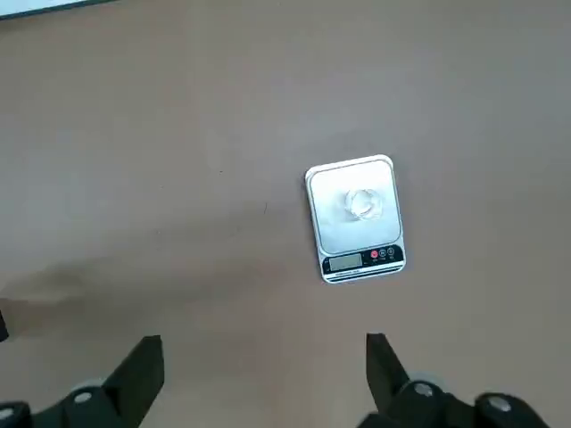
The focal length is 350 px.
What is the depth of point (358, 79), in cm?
57.5
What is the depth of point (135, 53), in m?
0.568
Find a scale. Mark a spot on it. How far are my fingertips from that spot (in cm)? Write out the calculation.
Where the fingertips would meet: at (267, 336), depth ≈ 15.6 cm
Scale: at (351, 193), depth ≈ 56.1 cm
Ahead = object depth - fingertip depth = 56.1 - 15.6 = 40.5 cm
Right of the fingertips ≈ 11.5 cm
Down from the fingertips ≈ -9.0 cm
Total distance = √(ahead² + right² + down²) = √(40.5² + 11.5² + (-9.0)²) = 43.1 cm
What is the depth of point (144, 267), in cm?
61.0
